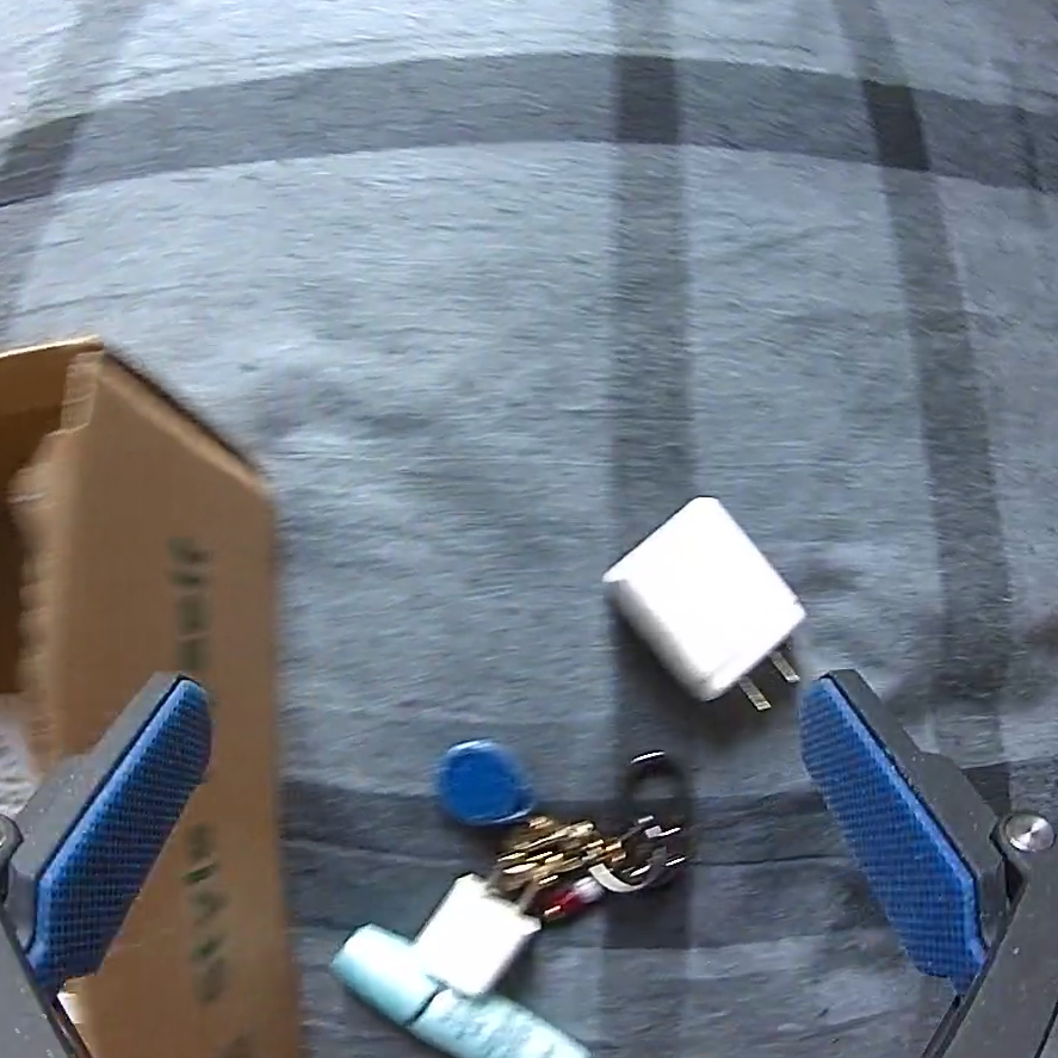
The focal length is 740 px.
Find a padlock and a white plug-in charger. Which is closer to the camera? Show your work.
Padlock: at (474, 934), depth: about 19.1 cm
White plug-in charger: at (699, 589), depth: about 21.1 cm
Comparison: 19.1 < 21.1
Answer: padlock
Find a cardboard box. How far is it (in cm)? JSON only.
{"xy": [109, 536], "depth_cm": 14.2}
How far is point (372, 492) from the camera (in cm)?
24.6
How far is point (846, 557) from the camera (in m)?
0.226
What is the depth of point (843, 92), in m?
0.278
